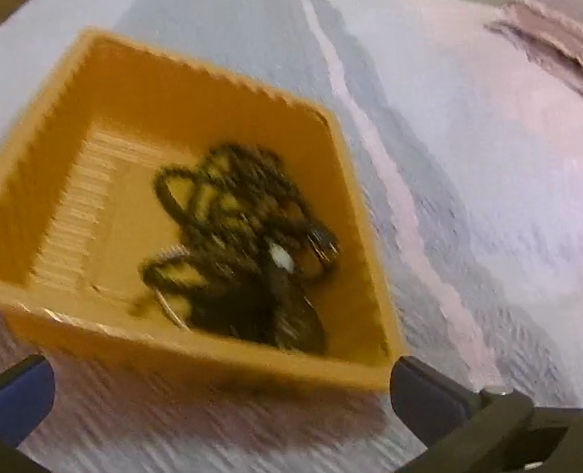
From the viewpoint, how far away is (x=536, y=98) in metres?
0.80

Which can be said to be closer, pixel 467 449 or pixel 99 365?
pixel 467 449

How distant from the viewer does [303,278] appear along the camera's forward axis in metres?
0.30

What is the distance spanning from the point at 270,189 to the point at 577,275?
0.29m

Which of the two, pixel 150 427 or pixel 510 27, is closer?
pixel 150 427

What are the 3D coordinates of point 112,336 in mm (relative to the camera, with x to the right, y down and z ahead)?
(-65, 37, 179)

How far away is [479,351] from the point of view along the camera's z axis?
11.84 inches

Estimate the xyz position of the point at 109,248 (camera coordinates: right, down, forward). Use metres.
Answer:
(-0.106, 0.007, 0.289)

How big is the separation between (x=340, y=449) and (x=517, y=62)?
0.97 metres

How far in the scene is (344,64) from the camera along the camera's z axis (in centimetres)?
70.8

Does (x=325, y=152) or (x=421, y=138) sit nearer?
(x=325, y=152)

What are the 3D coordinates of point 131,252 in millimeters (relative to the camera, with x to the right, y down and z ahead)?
(-95, 10, 297)

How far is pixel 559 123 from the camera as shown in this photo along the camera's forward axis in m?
0.73

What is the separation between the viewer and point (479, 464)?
0.07 meters

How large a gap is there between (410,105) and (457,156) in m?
0.13

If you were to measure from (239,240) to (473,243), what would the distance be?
0.21 m

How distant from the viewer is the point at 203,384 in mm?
237

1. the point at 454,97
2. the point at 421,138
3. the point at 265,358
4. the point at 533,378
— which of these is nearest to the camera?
the point at 265,358

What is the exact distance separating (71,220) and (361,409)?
0.20m

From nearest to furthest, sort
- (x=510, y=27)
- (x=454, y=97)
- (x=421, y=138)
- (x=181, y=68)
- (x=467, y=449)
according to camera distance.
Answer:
(x=467, y=449), (x=181, y=68), (x=421, y=138), (x=454, y=97), (x=510, y=27)

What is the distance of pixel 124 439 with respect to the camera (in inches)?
8.14

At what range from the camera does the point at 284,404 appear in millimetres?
240

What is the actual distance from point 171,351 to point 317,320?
0.11 metres
